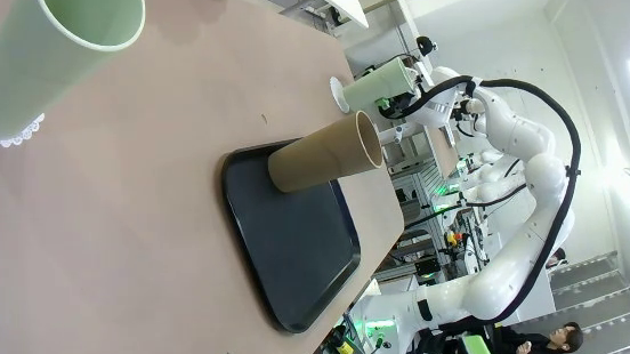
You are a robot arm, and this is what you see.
Q: With the gripper camera view in mind, would the tan cup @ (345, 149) be narrower than 7 inches? Yes or no?
A: Yes.
Q: Please state how far the tan cup @ (345, 149) has to travel left/right, up/down and forward/back, in directions relative to the camera, to get to the black tray @ (299, 238).
A: 2.9 inches left, 5.0 inches down and 3.6 inches forward.
